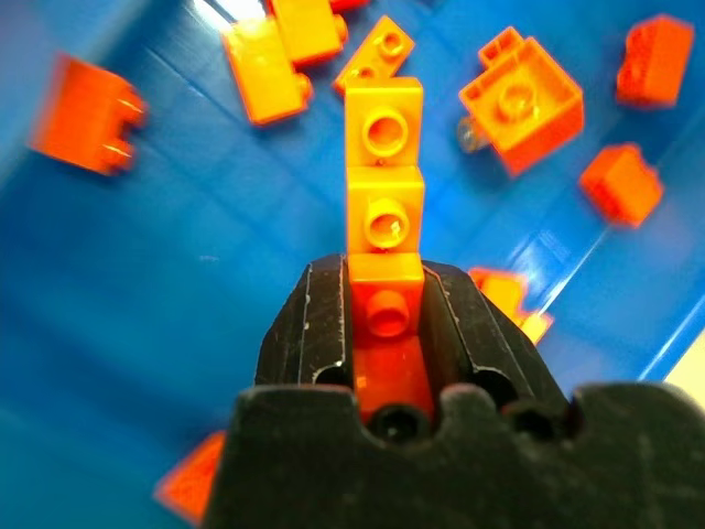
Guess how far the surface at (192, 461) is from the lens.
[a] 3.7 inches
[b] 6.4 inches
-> b
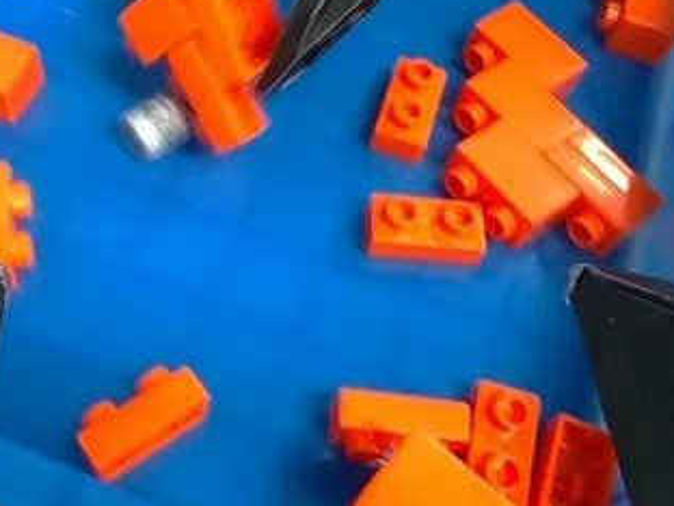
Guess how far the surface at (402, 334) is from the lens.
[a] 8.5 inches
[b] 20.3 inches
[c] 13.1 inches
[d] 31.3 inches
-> a
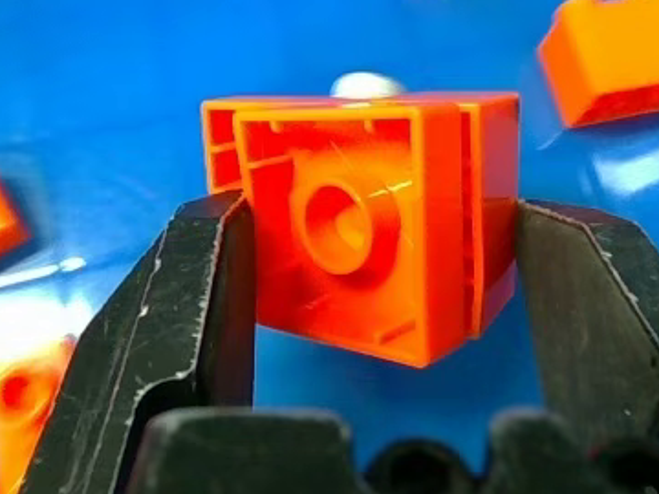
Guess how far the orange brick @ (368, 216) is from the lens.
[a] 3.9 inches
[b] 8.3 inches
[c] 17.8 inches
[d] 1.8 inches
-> a
